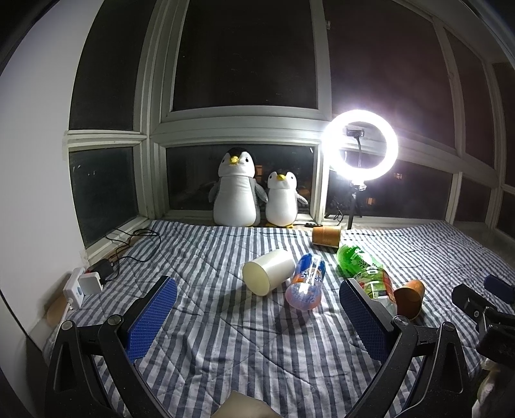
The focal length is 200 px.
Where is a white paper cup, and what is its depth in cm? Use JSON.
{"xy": [263, 273], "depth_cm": 35.0}
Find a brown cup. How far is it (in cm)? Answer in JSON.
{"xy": [324, 235], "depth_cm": 54.6}
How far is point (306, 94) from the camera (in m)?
0.635
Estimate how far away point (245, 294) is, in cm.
37.4
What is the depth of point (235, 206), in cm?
67.2
